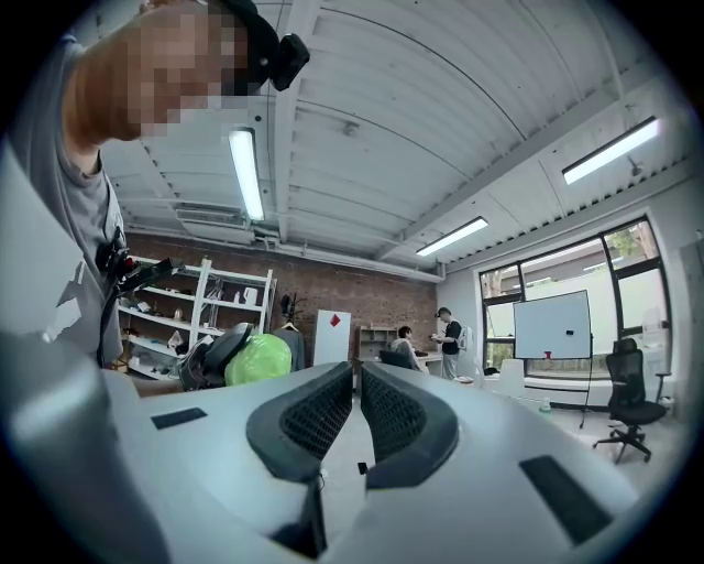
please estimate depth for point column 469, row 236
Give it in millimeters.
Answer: I'd estimate 2519 millimeters.
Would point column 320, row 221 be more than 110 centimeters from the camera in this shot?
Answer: yes
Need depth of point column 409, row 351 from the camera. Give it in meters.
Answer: Approximately 2.338 meters.
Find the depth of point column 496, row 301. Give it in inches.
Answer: I'd estimate 110.5 inches.
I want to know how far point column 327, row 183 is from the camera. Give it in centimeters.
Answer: Point column 327, row 183 sits about 179.0 centimeters away.
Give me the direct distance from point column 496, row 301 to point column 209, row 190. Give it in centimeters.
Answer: 537.9 centimeters
